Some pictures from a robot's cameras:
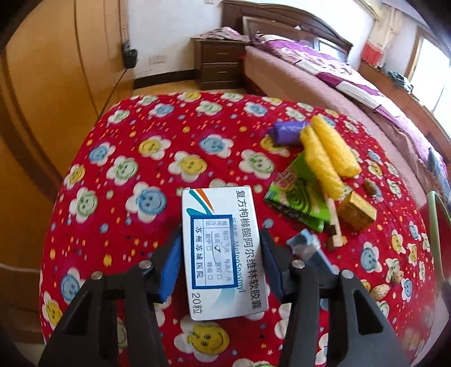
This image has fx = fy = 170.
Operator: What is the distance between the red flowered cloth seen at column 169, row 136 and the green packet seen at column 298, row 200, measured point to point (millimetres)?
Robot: 165 millimeters.
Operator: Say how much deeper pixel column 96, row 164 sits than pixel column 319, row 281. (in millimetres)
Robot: 101 millimeters.
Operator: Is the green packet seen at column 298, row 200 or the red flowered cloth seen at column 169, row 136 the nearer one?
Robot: The green packet.
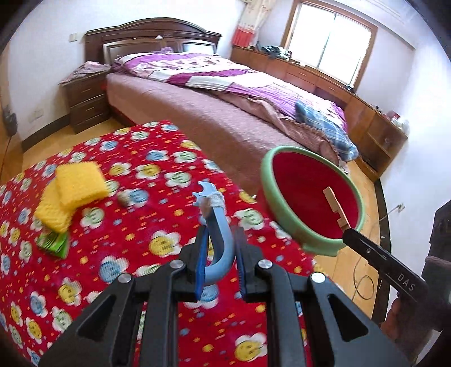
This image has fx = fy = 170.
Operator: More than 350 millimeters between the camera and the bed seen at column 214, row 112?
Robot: Yep.
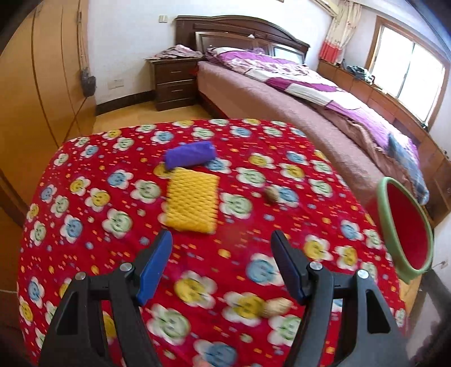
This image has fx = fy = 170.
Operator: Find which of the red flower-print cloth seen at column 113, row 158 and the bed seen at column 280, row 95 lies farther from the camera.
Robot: The bed.
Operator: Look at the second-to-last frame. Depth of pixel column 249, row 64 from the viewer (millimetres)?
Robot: 2559 millimeters.
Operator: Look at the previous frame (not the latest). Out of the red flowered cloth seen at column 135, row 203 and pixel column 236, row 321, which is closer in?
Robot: Pixel column 236, row 321.
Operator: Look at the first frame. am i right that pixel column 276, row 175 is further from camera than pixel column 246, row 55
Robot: Nope.
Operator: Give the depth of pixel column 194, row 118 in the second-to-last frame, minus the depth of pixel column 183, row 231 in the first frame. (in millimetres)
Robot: 643 millimeters.
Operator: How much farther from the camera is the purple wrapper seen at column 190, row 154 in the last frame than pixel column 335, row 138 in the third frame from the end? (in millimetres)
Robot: 71 millimeters.
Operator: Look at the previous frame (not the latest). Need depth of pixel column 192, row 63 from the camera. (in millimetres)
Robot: 1455 millimeters.
